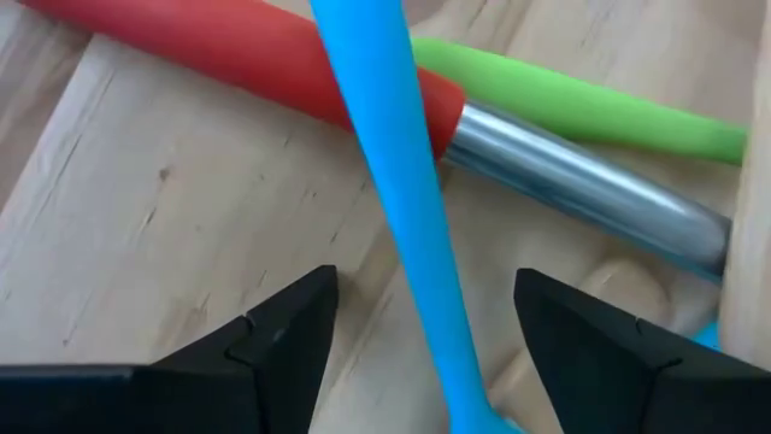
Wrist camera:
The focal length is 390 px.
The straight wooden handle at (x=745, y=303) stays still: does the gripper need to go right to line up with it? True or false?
True.
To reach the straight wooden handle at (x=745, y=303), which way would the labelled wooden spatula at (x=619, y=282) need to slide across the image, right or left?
Right.
